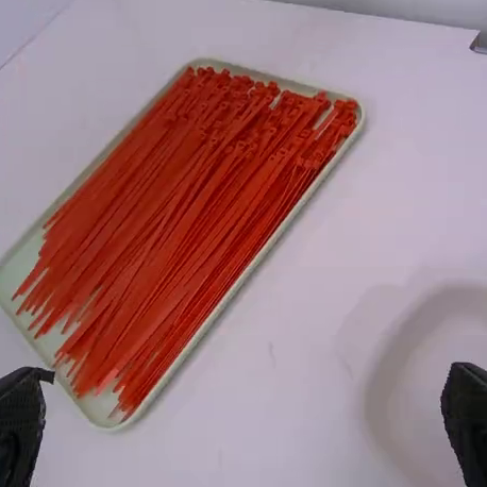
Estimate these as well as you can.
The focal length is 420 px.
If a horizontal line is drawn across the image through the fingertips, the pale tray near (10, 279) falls above it.
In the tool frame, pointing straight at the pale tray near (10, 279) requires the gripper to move down.
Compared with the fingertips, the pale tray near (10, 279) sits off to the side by 258mm to the left.
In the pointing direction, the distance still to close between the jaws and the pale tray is 316mm.
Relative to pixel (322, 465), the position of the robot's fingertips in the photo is higher.
